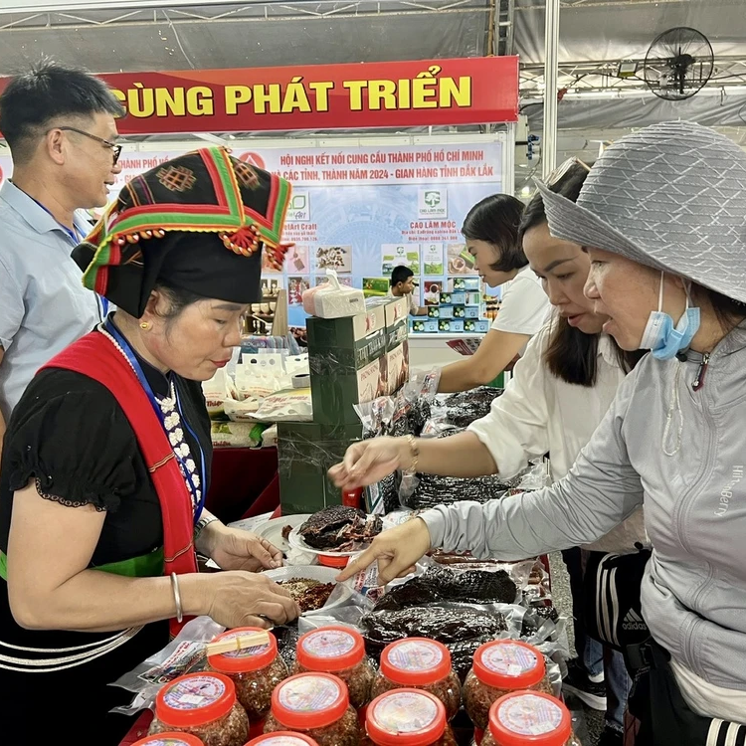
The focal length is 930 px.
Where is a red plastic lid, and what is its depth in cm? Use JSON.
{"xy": [195, 699], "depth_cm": 112.0}
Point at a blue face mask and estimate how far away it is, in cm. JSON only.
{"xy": [668, 331], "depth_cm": 128.3}
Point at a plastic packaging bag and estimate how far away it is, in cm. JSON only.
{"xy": [168, 663], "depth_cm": 130.3}
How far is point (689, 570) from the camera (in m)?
1.326
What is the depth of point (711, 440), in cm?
128.4
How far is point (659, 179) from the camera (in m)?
1.227
